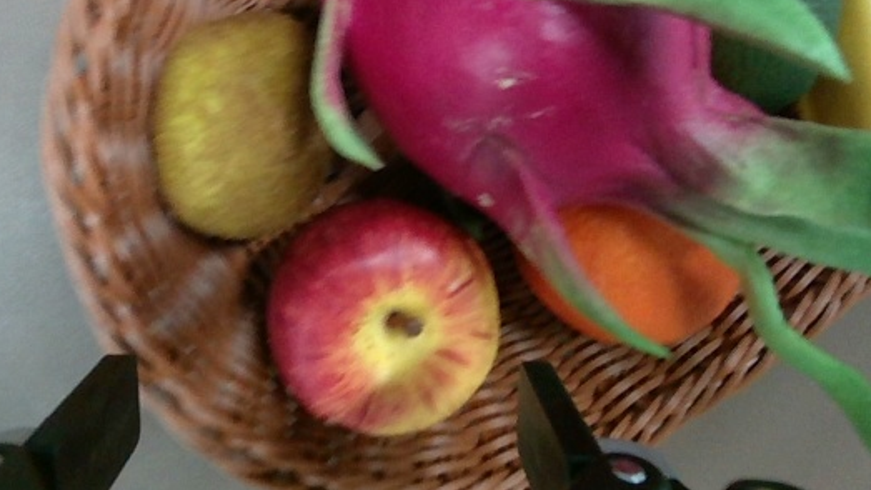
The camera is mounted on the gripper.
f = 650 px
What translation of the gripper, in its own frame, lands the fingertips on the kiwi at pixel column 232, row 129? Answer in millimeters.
28 left, then 68 up, then 20 forward
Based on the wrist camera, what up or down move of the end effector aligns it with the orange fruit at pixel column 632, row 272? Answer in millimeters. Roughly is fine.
24 up
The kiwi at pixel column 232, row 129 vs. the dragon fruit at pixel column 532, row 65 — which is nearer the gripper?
kiwi
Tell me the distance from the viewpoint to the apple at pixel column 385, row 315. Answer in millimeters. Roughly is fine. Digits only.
186
